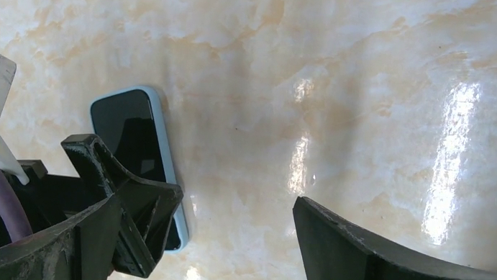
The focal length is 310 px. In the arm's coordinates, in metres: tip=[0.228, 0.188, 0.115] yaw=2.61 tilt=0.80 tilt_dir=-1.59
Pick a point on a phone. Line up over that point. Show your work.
Phone: pixel (126, 117)
Where the gripper would land: (268, 163)
Gap right in the image: about -0.125 m
Gap up in the image: about 0.031 m
Image right, in the arm's axes = (cos(yaw), sin(yaw)) = (cos(2.61), sin(2.61)) = (-0.862, 0.507)
Image up, in the arm's axes = (-sin(yaw), cos(yaw)) = (-0.507, -0.862)
Move = gap right * image right + gap up * image up = -0.125 * (-0.862, 0.507) + 0.031 * (-0.507, -0.862) = (0.092, -0.090) m
Target = tip + move = (0.228, 0.188) + (0.092, -0.090) = (0.320, 0.098) m
Distance to move = sqrt(0.092^2 + (-0.090)^2) = 0.129 m
Lined up already (within 0.02 m)? 0.129 >= 0.02, so no
